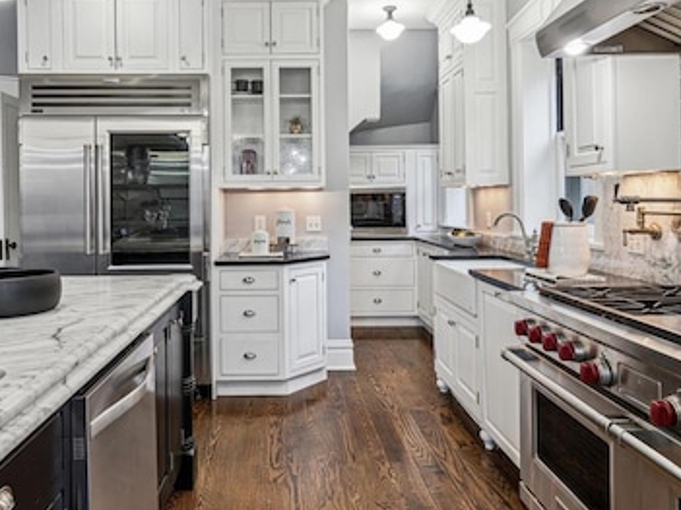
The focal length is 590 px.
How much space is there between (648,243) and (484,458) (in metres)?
1.26

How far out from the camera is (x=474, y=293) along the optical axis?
9.78 feet

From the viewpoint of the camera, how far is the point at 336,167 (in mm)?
4371

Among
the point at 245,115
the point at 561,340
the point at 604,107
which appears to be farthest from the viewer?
the point at 245,115

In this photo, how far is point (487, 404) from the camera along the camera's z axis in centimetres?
289

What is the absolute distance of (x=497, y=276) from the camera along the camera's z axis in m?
2.69

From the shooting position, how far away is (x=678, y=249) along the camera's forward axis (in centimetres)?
237

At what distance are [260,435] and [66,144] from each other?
2.13 metres

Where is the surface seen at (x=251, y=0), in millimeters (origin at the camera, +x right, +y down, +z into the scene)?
(-630, -1784, 3951)

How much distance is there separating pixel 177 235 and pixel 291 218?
86 centimetres

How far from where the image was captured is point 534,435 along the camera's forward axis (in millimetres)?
2220

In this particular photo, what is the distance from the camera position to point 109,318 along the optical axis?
1.51m

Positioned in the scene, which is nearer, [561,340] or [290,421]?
[561,340]

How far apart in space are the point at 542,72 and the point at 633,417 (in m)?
2.88

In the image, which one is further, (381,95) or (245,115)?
(381,95)

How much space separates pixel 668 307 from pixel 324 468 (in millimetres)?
1675

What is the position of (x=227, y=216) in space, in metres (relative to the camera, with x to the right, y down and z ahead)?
(-0.87, -0.30, 4.42)

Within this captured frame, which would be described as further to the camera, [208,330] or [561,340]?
[208,330]

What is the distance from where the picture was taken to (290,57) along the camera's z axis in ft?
13.1

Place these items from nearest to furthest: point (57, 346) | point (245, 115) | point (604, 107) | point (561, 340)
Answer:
point (57, 346)
point (561, 340)
point (604, 107)
point (245, 115)

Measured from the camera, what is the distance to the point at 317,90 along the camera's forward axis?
13.2 ft

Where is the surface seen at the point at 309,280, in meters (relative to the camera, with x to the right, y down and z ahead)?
(-0.22, 0.16, 3.93)

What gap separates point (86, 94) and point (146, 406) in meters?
2.62
